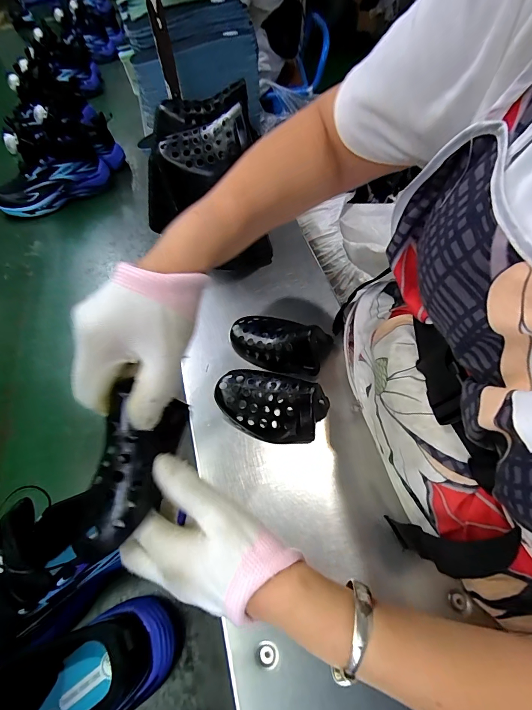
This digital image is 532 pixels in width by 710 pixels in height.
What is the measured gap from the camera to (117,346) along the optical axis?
0.206 metres

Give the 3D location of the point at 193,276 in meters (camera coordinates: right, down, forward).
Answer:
(-0.048, -0.051, 0.222)

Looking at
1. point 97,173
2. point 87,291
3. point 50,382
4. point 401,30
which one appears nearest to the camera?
point 401,30

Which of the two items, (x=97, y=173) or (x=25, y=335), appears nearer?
(x=25, y=335)

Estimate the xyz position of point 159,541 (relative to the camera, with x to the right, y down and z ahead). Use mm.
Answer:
(-73, 127, 226)

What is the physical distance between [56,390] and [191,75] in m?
0.572

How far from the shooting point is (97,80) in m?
0.971

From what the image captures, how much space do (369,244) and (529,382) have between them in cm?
62.2

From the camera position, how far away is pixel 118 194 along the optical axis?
710 mm

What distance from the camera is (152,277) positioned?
0.679 ft

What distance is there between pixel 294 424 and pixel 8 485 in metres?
0.355

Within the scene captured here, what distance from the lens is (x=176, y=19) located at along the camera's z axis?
605 millimetres

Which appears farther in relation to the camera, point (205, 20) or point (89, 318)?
point (205, 20)

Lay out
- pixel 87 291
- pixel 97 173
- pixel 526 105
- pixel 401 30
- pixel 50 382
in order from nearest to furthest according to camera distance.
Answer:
pixel 526 105 → pixel 401 30 → pixel 50 382 → pixel 87 291 → pixel 97 173

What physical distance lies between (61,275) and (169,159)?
0.315m

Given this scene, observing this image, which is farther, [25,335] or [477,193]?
[25,335]

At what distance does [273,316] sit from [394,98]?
0.920 ft

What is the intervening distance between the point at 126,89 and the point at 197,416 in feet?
3.577

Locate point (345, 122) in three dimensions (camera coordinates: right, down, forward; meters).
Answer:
(0.060, -0.178, 0.268)

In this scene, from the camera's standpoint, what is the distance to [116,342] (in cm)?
20.5

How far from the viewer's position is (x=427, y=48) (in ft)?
0.696

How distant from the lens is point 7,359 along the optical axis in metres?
0.490

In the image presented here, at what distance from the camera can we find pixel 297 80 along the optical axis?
1.333 m
